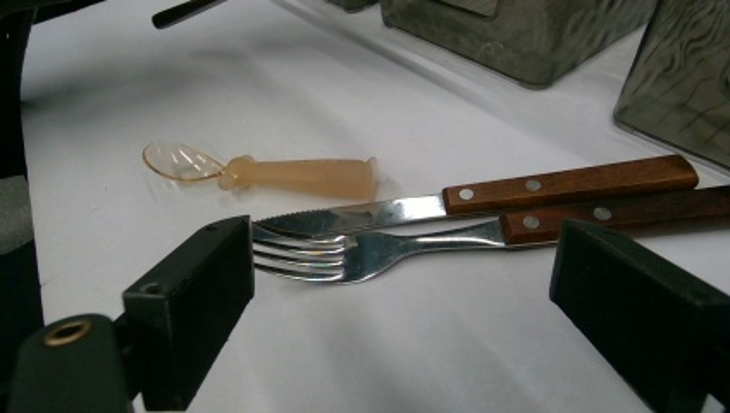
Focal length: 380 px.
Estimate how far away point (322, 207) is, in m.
0.179
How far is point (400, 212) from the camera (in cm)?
16.6
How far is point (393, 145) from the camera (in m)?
0.200
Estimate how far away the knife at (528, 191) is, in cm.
15.6
